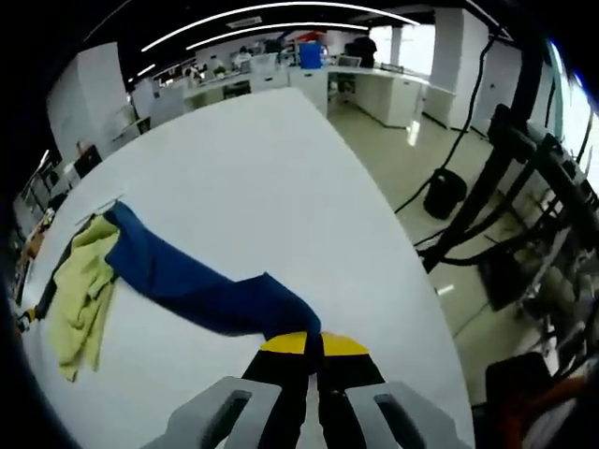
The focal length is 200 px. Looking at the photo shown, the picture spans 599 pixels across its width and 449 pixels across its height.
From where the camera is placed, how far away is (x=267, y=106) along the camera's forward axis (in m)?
0.483

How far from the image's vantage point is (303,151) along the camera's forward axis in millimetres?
284

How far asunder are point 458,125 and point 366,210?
3.966 m

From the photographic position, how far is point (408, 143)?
192.6 cm

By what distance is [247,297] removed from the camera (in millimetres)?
140

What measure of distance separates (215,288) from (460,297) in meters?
1.273

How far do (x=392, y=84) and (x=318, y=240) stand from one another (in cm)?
259.6

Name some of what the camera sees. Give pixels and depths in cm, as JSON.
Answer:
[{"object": "blue sleeve", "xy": [187, 281], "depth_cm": 15.1}]

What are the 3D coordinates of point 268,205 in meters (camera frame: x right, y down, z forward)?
(-0.046, -0.039, 0.213)

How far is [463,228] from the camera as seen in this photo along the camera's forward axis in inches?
11.52

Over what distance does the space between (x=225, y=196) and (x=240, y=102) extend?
23.38 inches

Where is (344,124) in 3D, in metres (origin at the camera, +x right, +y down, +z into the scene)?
(0.450, -1.496, 2.214)

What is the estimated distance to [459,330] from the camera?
790 millimetres

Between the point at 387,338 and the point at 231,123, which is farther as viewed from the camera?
the point at 231,123

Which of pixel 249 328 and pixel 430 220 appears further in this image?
pixel 430 220

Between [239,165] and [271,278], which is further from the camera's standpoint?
[239,165]

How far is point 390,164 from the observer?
1629 millimetres

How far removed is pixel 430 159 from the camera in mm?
1724
